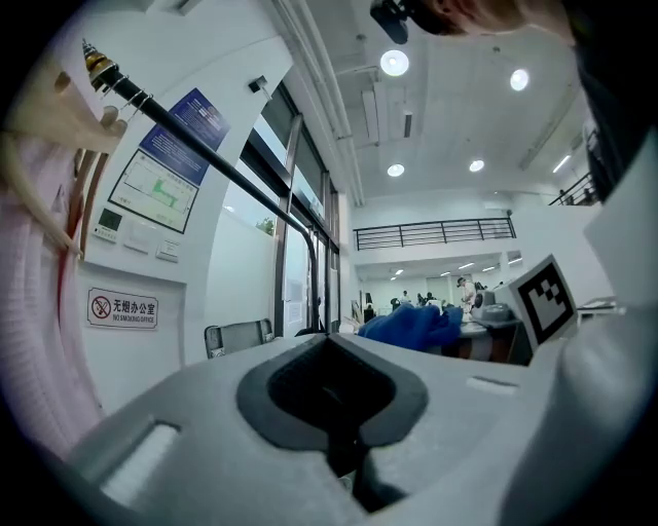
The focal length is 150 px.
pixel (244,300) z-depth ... 1.12 m
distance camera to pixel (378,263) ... 4.63 m
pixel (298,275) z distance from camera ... 2.03 m
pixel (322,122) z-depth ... 2.44 m
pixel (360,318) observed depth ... 3.63 m
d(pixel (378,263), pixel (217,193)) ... 4.54 m
